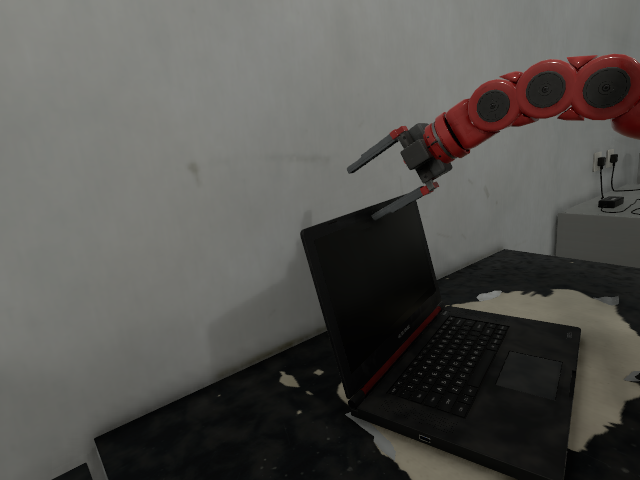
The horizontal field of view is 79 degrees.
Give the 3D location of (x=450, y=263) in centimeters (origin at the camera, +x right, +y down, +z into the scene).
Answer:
(36.5, 6.6, 107.8)

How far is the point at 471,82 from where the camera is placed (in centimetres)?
103.3

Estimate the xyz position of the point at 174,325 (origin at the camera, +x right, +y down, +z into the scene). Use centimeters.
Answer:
(-22.6, 13.3, 59.8)

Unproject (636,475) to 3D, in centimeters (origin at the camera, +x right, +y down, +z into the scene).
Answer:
(33.8, 25.1, 41.1)

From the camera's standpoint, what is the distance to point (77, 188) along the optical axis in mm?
495

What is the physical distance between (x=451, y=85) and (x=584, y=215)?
852 mm

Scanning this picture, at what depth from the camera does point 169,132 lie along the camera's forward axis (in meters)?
0.558

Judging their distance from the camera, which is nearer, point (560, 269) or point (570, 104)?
point (570, 104)

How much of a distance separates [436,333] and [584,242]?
1.088 meters

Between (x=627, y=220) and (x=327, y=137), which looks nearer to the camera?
(x=327, y=137)

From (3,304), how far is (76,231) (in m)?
0.115

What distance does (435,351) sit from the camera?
0.649 m

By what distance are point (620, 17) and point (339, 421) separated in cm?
215.3

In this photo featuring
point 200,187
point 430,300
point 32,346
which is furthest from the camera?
point 430,300

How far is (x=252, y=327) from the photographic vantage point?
2.262 ft

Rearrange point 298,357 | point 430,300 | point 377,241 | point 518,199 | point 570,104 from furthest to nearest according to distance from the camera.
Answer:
point 518,199, point 430,300, point 298,357, point 377,241, point 570,104

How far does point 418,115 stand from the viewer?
91.0 centimetres

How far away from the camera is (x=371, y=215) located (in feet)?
2.144

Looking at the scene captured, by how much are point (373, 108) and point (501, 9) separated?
606mm

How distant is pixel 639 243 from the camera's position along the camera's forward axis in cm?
132.6

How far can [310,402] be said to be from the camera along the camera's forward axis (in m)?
0.577

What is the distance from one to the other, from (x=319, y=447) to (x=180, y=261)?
0.330 meters

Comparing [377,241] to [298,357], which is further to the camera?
[298,357]
